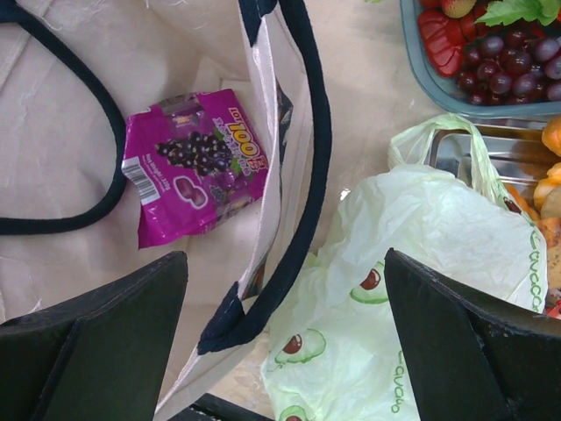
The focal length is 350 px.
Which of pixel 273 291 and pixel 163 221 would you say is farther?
pixel 163 221

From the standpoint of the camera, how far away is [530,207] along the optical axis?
1.219 feet

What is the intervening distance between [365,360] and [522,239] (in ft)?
0.599

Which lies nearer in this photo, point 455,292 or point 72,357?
point 72,357

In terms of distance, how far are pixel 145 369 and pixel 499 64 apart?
0.404 meters

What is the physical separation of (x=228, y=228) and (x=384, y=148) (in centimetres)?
21.2

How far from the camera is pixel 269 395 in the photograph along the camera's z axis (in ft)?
1.243

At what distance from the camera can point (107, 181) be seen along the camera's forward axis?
1.117 ft

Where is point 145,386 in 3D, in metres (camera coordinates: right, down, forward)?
(-0.044, 0.053, 0.106)

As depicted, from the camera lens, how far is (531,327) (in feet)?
0.217

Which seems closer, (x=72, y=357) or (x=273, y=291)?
(x=72, y=357)

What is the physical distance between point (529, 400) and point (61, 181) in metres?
0.345

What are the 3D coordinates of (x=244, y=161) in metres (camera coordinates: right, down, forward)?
(-0.048, -0.061, 0.392)

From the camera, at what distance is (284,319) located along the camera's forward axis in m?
0.333

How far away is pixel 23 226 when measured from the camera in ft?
0.862

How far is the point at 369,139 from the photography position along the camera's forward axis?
41.4cm

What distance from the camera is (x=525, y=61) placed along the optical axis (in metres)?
0.322

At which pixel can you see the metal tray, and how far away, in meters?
[456, 149], 0.393 meters
